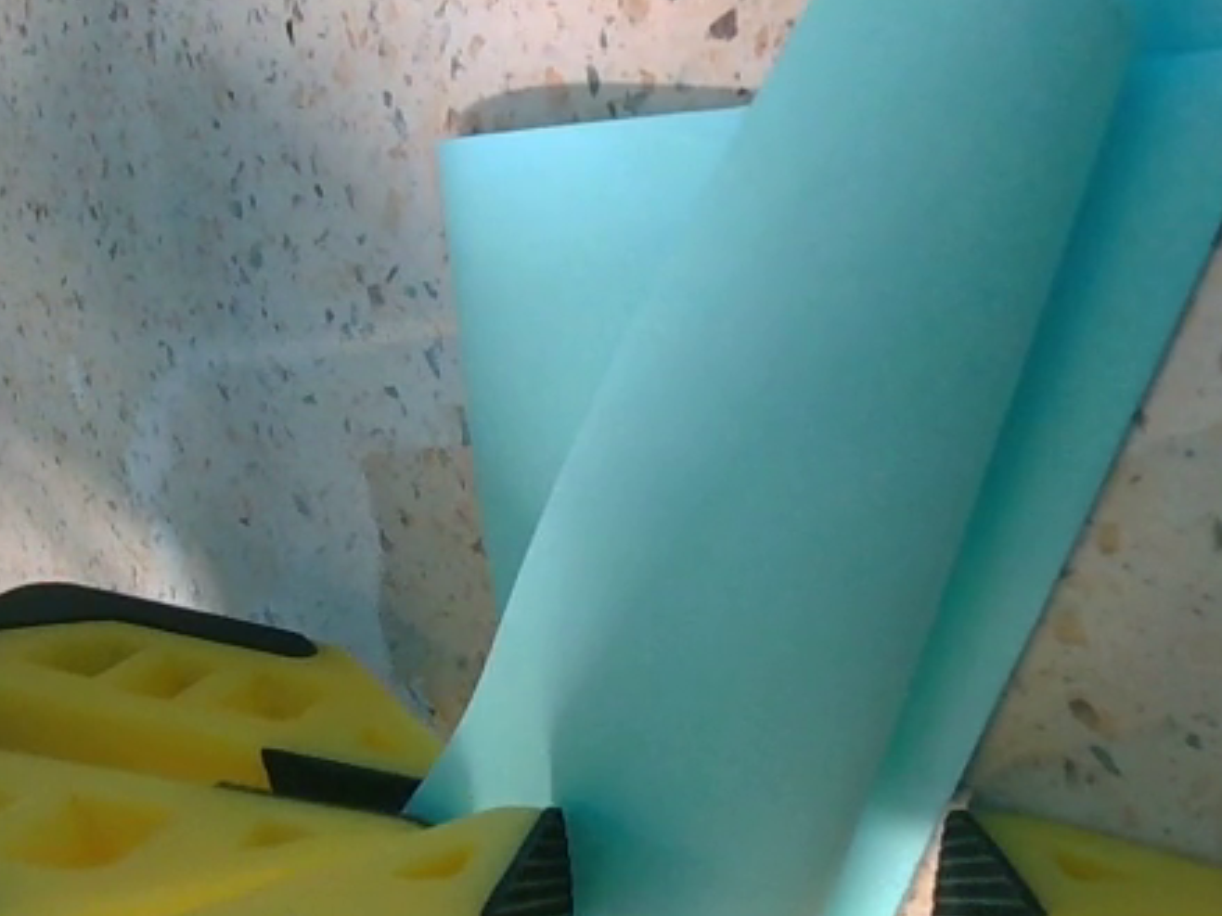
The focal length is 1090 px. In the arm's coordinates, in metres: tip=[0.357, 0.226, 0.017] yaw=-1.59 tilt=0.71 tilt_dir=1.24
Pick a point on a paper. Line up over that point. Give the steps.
Paper: at (791, 466)
Going straight down, the gripper lands at: (760, 861)
Error right in the picture ≈ 0.005 m
Error up in the picture ≈ 0.036 m
Picture right, in the arm's axes = (cos(yaw), sin(yaw)) = (cos(-1.59), sin(-1.59)) = (-0.019, -1.000)
Picture up, in the arm's axes = (-sin(yaw), cos(yaw)) = (1.000, -0.019)
Move = error right × picture right + error up × picture up = 0.005 × (-0.019, -1.000) + 0.036 × (1.000, -0.019) = (0.036, -0.006) m
Goal = tip + move = (0.357, 0.226) + (0.036, -0.006) = (0.393, 0.220) m
Distance to move = √(0.036² + (-0.006)²) = 0.036 m
Lined up before the move (within 0.02 m)? 0.036 ≥ 0.02, so no
